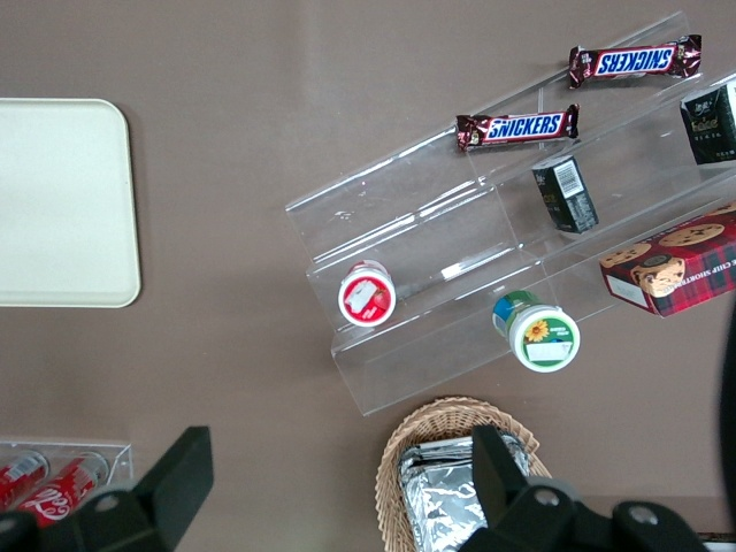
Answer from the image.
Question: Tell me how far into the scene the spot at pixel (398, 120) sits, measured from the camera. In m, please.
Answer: 0.549 metres.

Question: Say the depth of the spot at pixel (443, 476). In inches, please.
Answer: 21.3 inches.

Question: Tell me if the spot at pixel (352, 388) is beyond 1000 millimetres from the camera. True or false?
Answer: False.

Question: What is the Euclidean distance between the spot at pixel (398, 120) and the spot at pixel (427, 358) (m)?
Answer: 0.289 metres.

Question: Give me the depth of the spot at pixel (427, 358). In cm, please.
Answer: 55.0 centimetres.

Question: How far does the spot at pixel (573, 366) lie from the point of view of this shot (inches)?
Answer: 23.8 inches.

